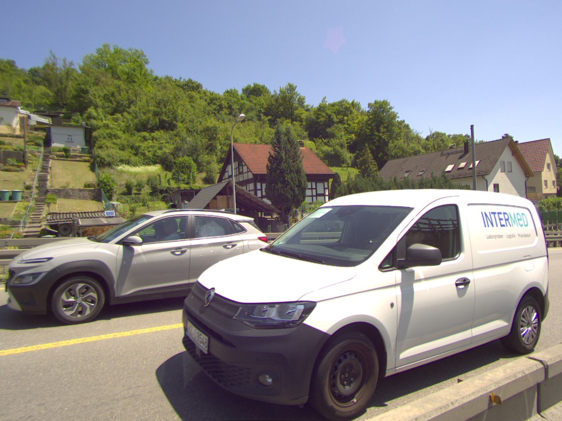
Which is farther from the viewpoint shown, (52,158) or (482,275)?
(52,158)

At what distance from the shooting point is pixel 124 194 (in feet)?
113

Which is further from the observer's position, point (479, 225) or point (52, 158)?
point (52, 158)

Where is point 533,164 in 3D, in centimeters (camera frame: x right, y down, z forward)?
(4026, -715, 5765)

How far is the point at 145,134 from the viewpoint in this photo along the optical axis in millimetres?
52226

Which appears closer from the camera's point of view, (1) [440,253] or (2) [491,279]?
(1) [440,253]

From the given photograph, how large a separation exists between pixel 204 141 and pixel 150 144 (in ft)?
26.7

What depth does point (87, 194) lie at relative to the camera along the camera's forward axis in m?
33.6

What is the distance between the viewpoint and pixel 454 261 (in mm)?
3429

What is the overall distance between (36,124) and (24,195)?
3286 cm

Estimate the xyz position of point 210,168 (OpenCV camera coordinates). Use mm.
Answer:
(-9970, -5711, 48412)

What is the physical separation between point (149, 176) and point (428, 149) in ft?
166

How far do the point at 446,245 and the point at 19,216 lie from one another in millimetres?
27835

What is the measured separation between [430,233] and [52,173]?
42.9 metres

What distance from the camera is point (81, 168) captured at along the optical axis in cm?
4121

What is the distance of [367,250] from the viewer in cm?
382

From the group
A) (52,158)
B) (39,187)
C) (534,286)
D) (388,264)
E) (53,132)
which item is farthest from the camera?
(53,132)

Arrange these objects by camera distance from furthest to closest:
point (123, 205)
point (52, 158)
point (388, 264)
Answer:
point (52, 158)
point (123, 205)
point (388, 264)

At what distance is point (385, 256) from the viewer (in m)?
3.51

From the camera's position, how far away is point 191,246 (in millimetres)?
5432

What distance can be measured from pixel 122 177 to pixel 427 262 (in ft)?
133

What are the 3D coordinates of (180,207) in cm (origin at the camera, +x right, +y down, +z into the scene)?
(-928, -25, 3130)

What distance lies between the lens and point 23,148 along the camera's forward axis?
38065mm
